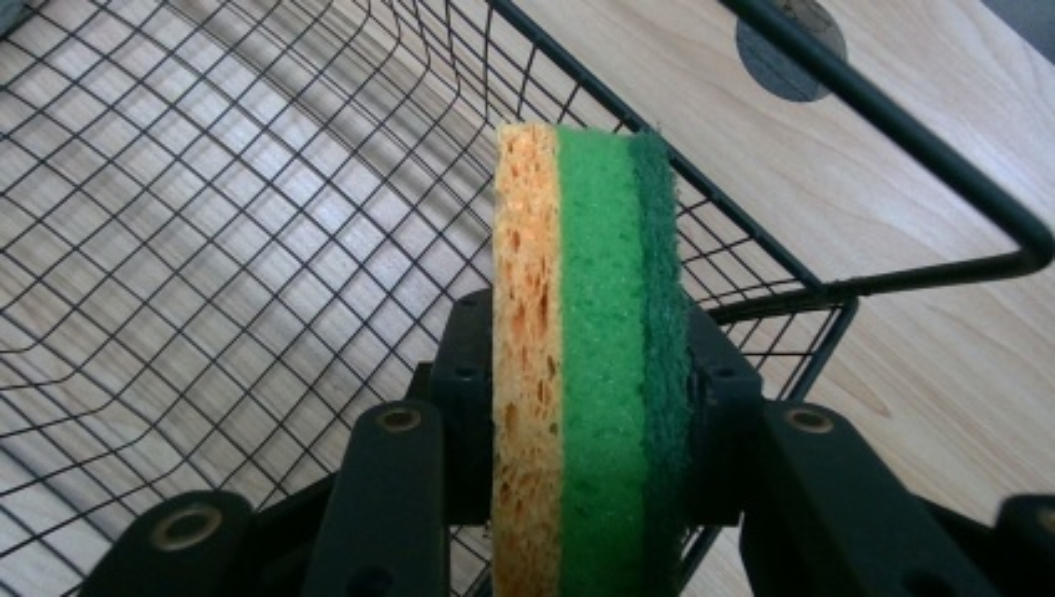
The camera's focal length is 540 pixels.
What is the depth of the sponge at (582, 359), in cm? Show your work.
Actual size: about 2.6 cm
Edge pixels: (493, 359), (685, 359)
Size in pixels = 685 - 493 = 192 px
Distance = focal length * actual size / size in pixels = 540 * 2.6 / 192 = 7.3 cm
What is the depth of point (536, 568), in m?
0.069
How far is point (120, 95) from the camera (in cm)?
16.9
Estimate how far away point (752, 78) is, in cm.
21.2
